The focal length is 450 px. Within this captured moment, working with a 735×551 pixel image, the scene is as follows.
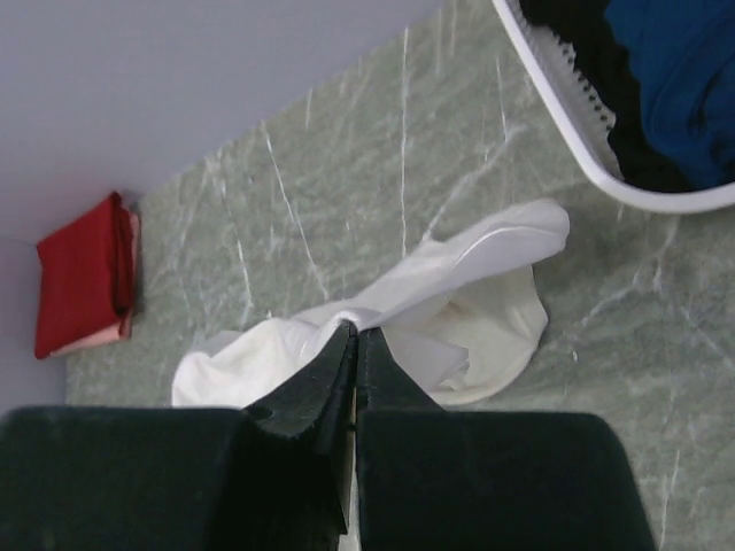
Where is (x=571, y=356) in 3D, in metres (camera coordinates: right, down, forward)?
(0.170, 0.073, 0.393)

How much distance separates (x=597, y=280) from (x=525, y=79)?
0.715 feet

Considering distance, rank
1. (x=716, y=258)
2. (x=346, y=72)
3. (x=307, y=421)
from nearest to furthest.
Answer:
(x=307, y=421) → (x=716, y=258) → (x=346, y=72)

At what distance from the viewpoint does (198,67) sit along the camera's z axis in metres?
0.555

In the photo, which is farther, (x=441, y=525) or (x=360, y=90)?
(x=360, y=90)

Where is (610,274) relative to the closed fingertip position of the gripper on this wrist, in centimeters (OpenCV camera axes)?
(20.8, -1.7, 23.9)

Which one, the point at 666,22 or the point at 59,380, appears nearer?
the point at 666,22

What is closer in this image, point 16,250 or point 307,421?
point 307,421

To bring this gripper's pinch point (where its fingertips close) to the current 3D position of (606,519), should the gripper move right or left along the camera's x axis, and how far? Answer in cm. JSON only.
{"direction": "right", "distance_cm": 2.0}

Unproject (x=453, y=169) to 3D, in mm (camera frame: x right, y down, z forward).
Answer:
(82, -111, 483)

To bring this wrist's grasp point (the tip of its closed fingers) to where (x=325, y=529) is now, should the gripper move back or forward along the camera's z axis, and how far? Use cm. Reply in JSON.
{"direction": "back", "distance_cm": 7.5}

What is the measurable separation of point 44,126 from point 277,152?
311 millimetres

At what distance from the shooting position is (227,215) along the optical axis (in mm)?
656

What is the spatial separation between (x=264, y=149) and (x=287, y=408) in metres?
0.615

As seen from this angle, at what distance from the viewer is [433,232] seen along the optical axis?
483 millimetres

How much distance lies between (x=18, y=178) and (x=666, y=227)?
0.862 meters

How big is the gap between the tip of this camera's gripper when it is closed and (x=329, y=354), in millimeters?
40

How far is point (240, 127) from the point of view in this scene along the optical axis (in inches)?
26.32

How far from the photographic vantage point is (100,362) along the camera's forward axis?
0.761m

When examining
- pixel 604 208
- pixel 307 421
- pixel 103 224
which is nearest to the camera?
pixel 307 421

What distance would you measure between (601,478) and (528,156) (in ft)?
1.485

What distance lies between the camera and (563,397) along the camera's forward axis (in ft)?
1.282

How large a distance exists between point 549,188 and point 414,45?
25.3 centimetres

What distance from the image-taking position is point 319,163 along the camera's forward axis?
58.2 cm

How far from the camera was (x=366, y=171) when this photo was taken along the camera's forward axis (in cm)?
54.1

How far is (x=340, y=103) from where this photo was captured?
58.2cm

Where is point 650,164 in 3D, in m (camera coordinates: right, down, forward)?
(0.210, -0.083, 0.343)
